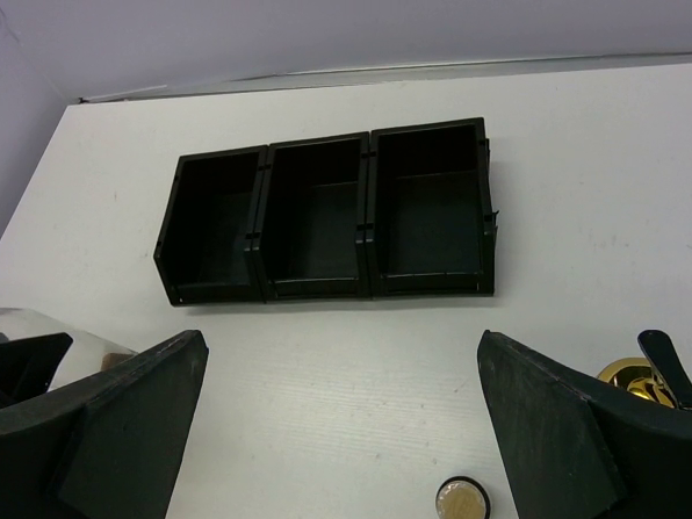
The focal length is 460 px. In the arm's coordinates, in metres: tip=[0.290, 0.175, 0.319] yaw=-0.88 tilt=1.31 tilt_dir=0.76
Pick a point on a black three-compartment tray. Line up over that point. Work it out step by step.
Black three-compartment tray: pixel (369, 209)
Spot straight below the gripper: (432, 442)
Gap right in the image ≈ -0.036 m
Gap up in the image ≈ 0.214 m
Image right, in the arm's axes = (cos(yaw), sin(yaw)) = (cos(-0.88), sin(-0.88)) = (0.637, -0.771)
Image up, in the arm's axes = (-sin(yaw), cos(yaw)) = (0.771, 0.637)
Move = gap right · image right + gap up · image up = -0.036 · (0.637, -0.771) + 0.214 · (0.771, 0.637) = (0.142, 0.164) m
New position = tip + move = (0.290, 0.175) + (0.142, 0.164) = (0.432, 0.339) m
Distance to move = √(0.142² + 0.164²) = 0.217 m
Lined up before the move (within 0.02 m)? 0.217 ≥ 0.02, so no
